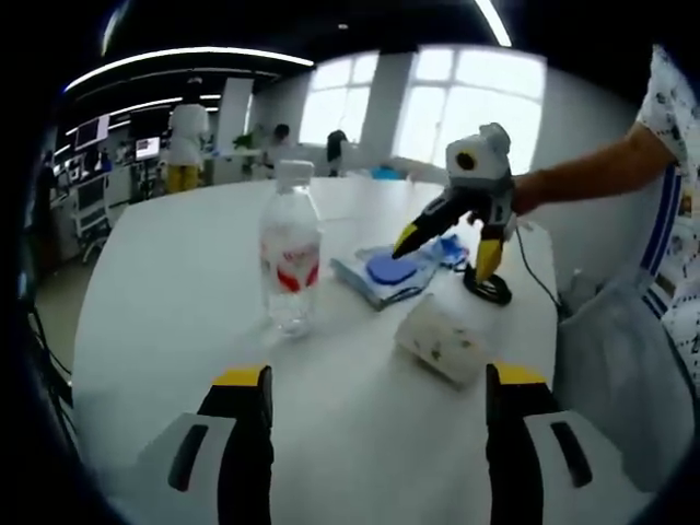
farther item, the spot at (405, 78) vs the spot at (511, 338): The spot at (405, 78)
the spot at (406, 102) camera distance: 248 cm
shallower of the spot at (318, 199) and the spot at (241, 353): The spot at (241, 353)
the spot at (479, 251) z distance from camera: 22 cm
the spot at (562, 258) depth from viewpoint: 181 cm
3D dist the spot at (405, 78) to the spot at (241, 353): 347 cm
